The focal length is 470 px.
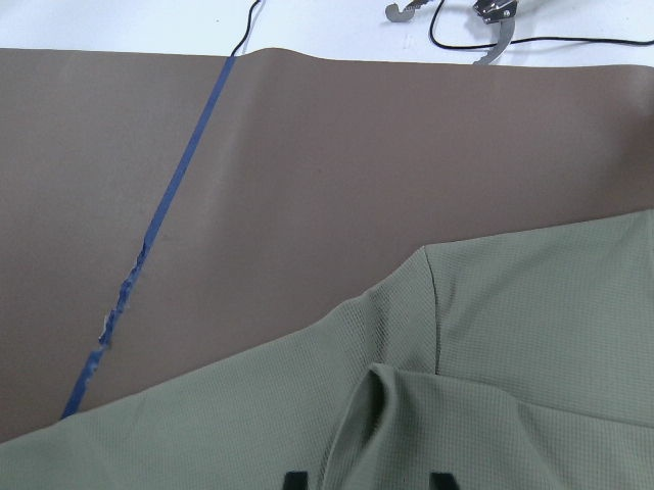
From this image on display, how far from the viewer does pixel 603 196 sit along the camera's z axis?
0.31 meters

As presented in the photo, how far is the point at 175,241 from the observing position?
36.7cm

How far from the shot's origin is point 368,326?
30.5cm

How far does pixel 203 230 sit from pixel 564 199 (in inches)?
10.25

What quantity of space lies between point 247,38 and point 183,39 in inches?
3.84

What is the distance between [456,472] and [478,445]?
19mm

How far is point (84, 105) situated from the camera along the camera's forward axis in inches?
18.21

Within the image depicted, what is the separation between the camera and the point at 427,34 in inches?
21.86

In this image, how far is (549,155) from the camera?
0.33 meters

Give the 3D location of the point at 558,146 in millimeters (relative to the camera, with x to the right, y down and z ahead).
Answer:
(163, -69, 335)

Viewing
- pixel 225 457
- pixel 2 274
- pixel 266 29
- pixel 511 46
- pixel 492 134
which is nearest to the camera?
pixel 225 457

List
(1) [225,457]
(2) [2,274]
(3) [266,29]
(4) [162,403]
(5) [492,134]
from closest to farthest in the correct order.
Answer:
(1) [225,457] → (4) [162,403] → (5) [492,134] → (2) [2,274] → (3) [266,29]

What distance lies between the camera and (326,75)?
16.29 inches

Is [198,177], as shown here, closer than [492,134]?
No

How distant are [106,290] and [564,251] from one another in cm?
32.6

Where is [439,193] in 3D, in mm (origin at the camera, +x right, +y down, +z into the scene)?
(80, -36, 338)

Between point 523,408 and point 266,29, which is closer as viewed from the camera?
point 523,408

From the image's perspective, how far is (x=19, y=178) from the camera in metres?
0.43

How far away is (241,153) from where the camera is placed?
394 millimetres

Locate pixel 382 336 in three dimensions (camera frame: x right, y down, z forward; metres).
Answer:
(0.035, 0.059, 0.300)

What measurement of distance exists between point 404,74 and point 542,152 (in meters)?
0.13

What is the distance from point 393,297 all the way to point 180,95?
0.28 metres

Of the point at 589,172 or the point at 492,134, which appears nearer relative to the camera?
the point at 589,172
